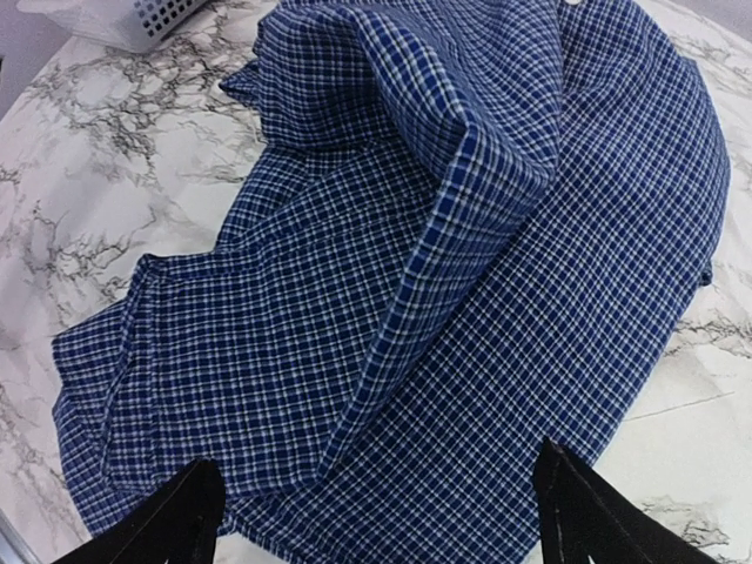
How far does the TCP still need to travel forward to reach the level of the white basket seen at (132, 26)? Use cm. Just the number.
29.0
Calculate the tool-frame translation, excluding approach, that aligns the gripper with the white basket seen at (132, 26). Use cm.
21.3 left, 17.4 up
